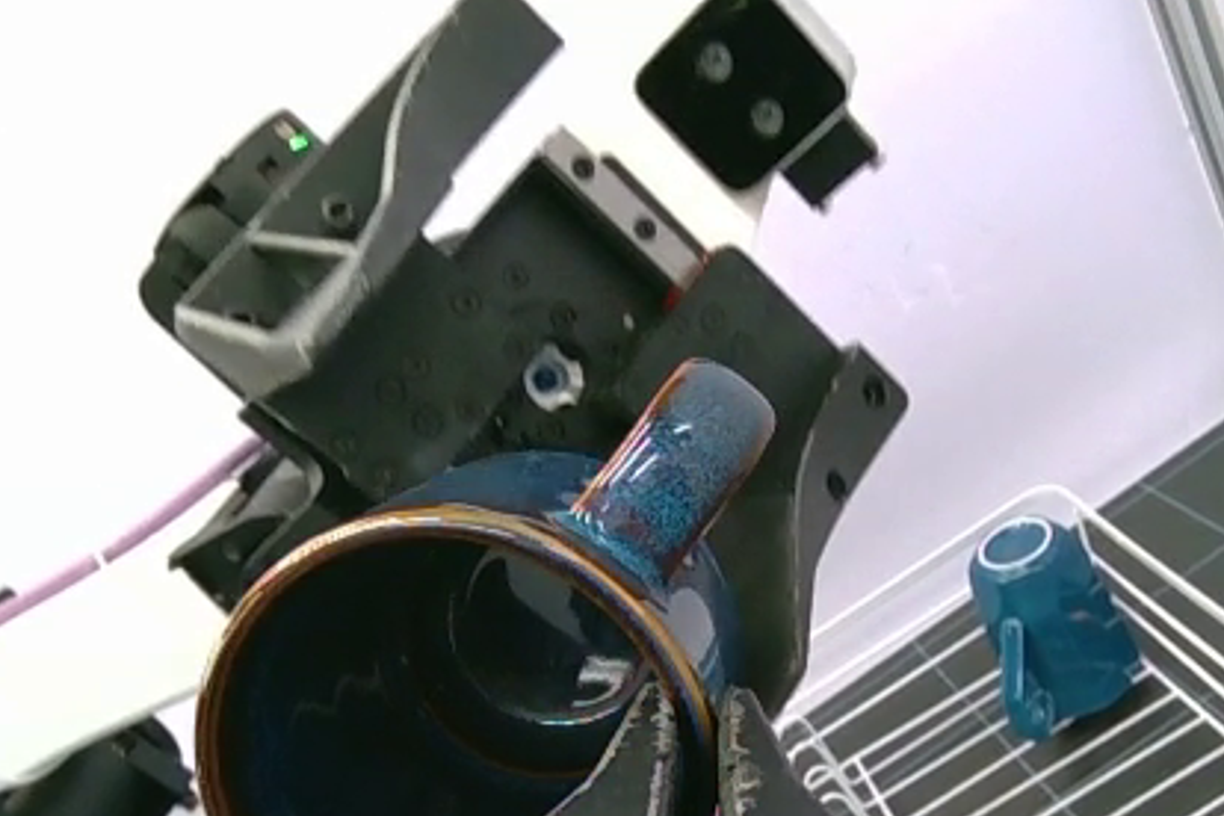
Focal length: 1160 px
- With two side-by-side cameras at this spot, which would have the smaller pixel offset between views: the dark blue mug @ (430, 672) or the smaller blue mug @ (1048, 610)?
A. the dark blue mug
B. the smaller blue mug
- B
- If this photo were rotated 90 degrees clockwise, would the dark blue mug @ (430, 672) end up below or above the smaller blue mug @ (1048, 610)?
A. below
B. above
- B
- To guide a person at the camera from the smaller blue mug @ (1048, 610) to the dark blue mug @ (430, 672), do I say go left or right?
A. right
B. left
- B
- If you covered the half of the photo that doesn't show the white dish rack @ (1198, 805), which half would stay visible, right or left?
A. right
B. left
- A
